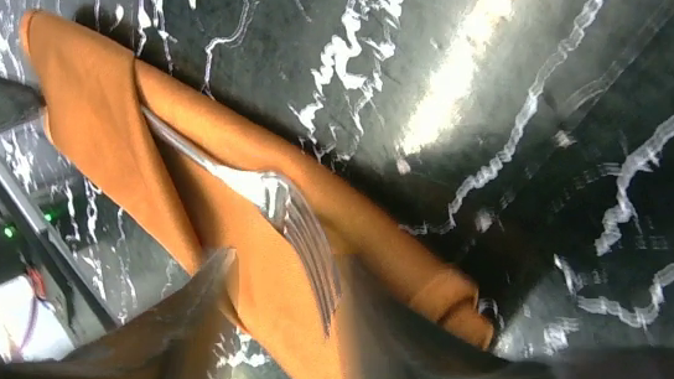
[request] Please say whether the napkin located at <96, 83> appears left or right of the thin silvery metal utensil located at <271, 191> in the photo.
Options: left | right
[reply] left
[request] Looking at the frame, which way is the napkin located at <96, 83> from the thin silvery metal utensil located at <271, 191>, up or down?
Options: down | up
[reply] up
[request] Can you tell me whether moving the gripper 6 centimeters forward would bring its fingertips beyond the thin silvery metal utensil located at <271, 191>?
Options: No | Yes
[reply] Yes
